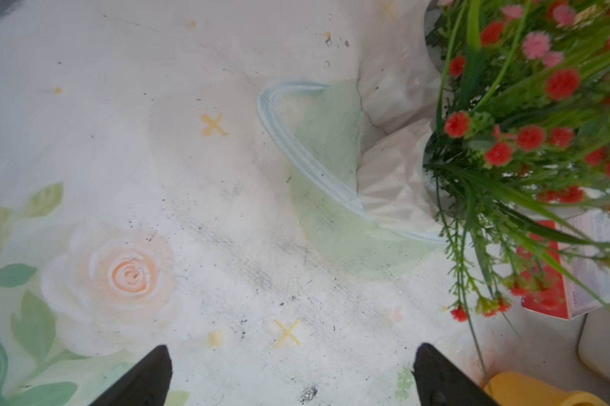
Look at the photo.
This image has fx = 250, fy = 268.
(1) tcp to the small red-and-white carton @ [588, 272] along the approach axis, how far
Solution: Around 15.8 cm
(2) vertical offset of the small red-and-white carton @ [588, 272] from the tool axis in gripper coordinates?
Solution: Down by 8.7 cm
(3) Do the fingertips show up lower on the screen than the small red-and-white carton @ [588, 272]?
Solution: Yes
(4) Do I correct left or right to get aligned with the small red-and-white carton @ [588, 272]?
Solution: Right
